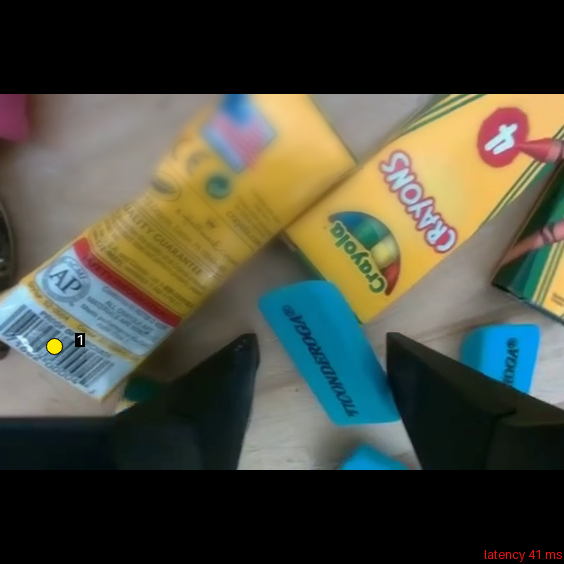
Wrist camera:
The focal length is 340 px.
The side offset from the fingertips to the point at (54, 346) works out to 6.9 centimetres to the left.
